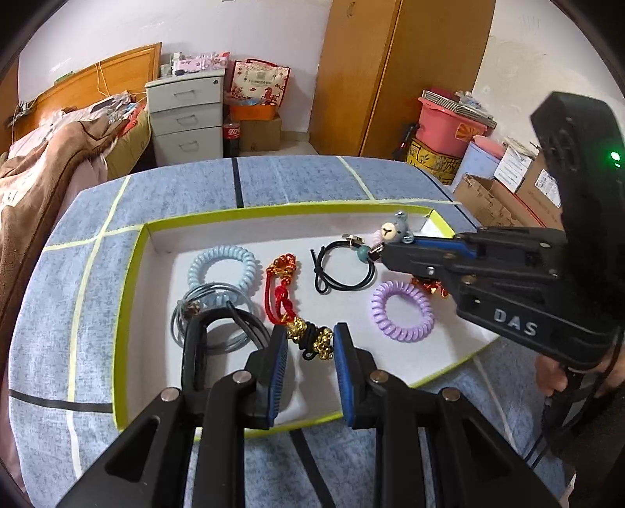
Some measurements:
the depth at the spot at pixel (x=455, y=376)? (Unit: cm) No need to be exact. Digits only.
15
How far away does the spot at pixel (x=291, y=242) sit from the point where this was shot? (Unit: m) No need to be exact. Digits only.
0.20
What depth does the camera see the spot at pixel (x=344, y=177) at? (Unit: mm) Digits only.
297
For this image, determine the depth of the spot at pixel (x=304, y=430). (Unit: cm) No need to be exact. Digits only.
11
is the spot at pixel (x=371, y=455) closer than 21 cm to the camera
yes
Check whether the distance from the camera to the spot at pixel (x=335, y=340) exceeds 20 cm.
no
